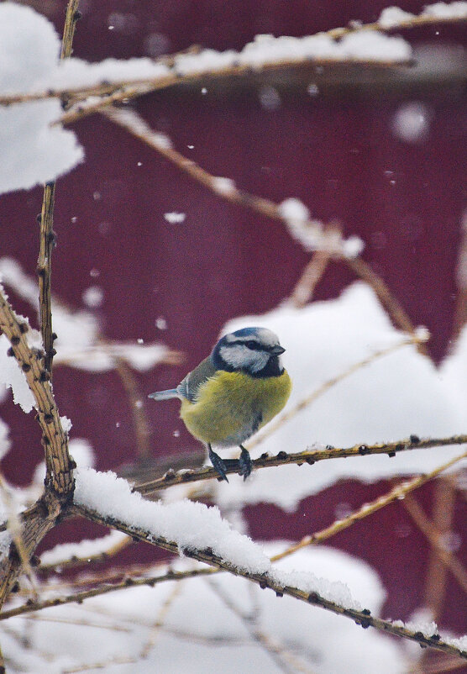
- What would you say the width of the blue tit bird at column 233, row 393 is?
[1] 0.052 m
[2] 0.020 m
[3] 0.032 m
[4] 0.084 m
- [1]
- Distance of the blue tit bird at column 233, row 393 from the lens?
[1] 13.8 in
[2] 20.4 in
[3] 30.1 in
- [2]
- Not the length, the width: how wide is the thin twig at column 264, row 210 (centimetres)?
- 0.7 cm
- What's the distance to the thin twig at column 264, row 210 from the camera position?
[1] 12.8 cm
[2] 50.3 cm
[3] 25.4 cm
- [2]
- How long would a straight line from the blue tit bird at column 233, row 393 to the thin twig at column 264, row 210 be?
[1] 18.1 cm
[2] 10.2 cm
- [2]
